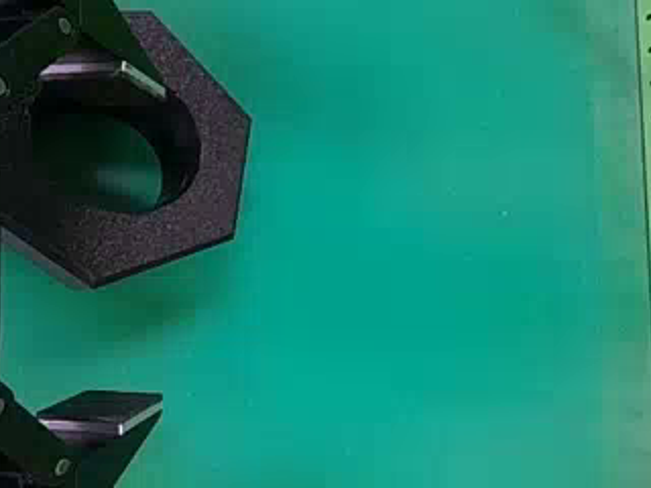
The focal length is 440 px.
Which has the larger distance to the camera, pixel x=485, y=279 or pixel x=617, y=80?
Pixel x=617, y=80
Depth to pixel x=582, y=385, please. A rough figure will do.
17 inches
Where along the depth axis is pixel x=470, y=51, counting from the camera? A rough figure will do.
16 inches
